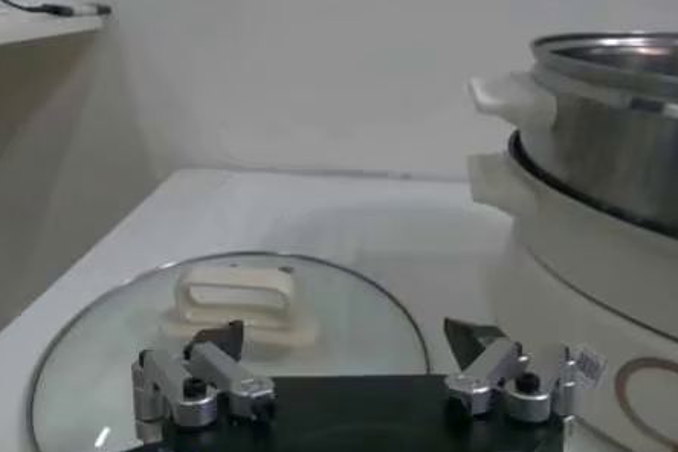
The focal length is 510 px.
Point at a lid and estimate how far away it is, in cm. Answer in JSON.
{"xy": [330, 326], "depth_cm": 41.4}
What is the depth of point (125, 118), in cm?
75.1
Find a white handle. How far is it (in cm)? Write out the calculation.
Position in the image: (509, 98)
Edges: (475, 104), (554, 98)
Apparent size = √((554 - 475)² + (104 - 98)²) = 79 px
Real size ≈ 4.5 cm
Depth = focal length × real size / apparent size = 510 × 4.5 / 79 = 29.1 cm
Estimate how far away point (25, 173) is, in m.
0.817
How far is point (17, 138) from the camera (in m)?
0.792
